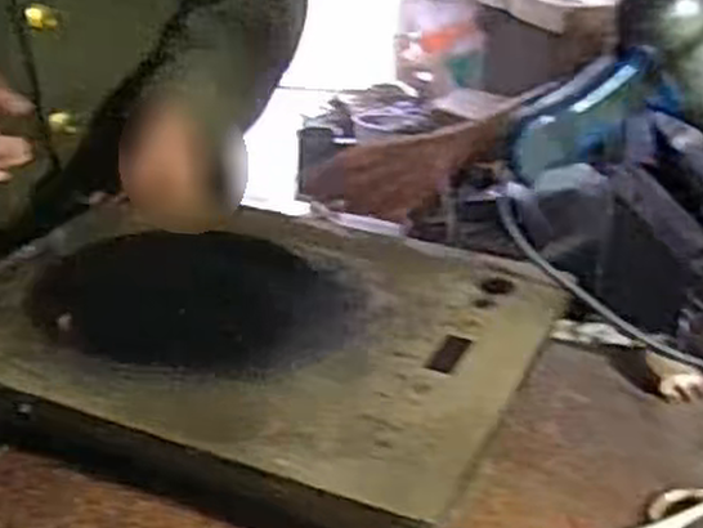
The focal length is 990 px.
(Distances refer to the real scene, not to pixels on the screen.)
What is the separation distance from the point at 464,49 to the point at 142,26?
1.879 meters

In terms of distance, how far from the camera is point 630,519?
52.2 centimetres

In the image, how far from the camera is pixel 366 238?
70.8cm

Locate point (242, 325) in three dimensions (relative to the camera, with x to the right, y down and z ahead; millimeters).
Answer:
(-63, 35, 566)

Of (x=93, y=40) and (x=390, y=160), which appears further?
(x=390, y=160)

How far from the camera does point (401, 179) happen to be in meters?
2.247

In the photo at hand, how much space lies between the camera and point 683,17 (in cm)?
58.7

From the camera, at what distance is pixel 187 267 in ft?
2.099

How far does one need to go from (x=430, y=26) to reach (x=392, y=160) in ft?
1.965

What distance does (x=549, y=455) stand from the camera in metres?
0.572

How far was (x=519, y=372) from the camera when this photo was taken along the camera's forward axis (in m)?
0.537

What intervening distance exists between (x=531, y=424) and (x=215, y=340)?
0.198 metres

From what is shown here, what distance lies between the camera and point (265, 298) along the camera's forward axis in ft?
1.959

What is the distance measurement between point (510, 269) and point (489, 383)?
0.136 metres

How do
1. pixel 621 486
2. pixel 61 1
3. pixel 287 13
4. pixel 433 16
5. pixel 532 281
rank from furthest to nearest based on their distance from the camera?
pixel 433 16, pixel 287 13, pixel 61 1, pixel 532 281, pixel 621 486

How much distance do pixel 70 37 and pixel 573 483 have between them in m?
0.572

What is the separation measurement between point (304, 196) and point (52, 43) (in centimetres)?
208.0

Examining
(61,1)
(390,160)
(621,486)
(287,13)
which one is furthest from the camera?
(390,160)

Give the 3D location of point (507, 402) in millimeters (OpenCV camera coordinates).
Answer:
(81, 71, 510)

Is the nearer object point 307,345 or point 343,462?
point 343,462

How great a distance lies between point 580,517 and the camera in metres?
0.521

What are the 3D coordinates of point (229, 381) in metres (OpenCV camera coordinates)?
(-0.064, 0.062, 0.512)

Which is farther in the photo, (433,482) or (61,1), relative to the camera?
(61,1)
